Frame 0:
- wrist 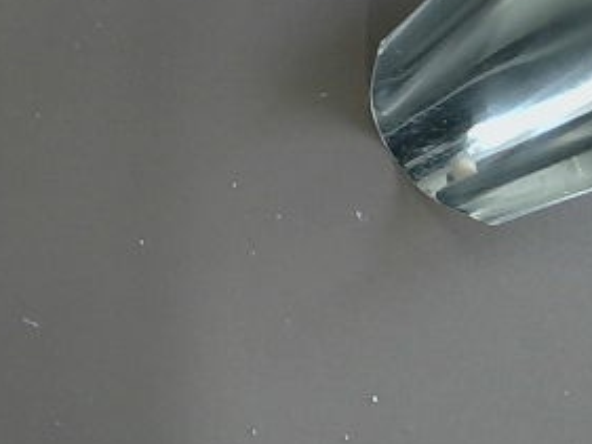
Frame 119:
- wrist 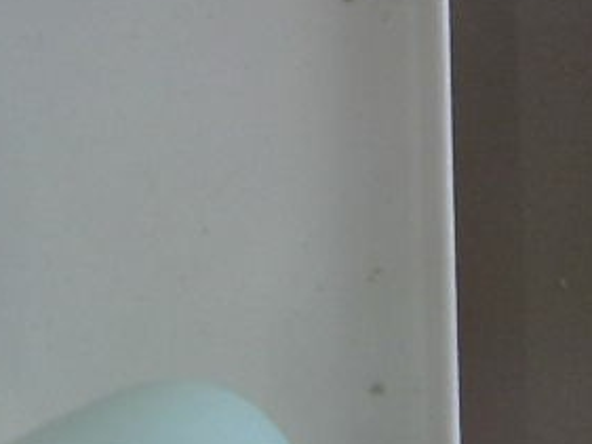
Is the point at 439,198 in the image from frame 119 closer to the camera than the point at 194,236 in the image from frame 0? yes
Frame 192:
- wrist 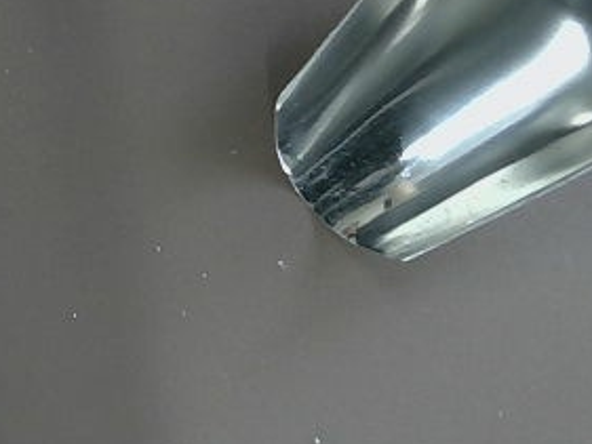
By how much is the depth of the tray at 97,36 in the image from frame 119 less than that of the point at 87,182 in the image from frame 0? 0.092 meters
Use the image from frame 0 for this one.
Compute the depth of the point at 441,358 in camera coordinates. about 0.344 meters
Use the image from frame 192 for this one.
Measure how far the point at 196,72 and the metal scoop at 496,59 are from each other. about 0.104 meters
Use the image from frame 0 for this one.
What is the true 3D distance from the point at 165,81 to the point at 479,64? about 0.106 meters
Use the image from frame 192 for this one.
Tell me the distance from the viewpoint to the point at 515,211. about 0.353 meters
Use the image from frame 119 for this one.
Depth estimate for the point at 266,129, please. about 0.240 meters
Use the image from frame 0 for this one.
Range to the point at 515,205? about 0.331 meters
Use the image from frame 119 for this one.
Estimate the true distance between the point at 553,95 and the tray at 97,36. about 0.113 meters
